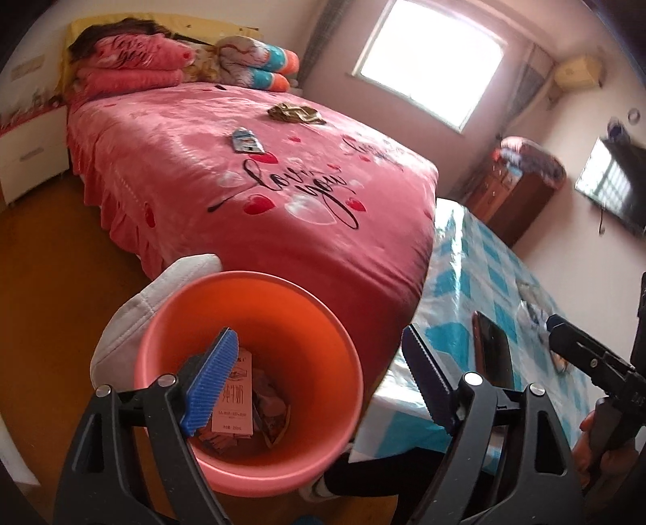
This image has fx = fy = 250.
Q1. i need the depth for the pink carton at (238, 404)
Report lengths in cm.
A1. 27.8 cm

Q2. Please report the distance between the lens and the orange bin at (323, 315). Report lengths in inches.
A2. 10.8 in

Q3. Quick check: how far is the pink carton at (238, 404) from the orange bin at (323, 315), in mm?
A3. 171 mm

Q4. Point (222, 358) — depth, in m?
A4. 0.094 m

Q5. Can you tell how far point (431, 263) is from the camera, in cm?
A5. 36.8 cm

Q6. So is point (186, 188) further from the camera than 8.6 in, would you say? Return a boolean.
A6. True

